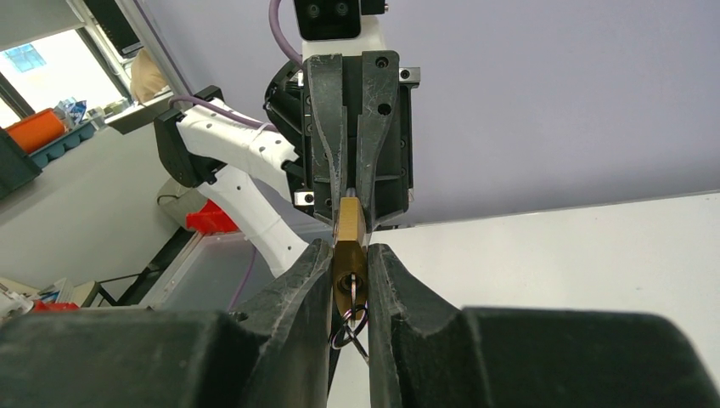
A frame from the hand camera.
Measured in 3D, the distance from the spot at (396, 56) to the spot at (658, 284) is 551 millimetres.
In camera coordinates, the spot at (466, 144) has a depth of 714 millimetres.
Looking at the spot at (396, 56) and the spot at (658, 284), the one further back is the spot at (658, 284).
